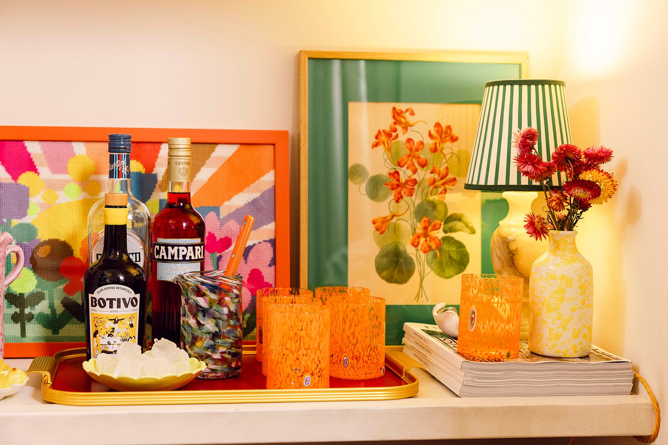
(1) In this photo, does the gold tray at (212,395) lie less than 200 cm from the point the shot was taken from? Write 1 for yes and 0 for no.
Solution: 1
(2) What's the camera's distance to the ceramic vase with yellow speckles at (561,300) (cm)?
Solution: 115.5 cm
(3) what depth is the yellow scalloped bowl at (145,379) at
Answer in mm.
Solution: 1087 mm
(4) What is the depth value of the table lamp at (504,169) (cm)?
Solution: 123.7 cm
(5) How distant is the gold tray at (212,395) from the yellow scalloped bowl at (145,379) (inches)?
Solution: 3.5 in
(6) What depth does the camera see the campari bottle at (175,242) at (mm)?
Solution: 1215 mm
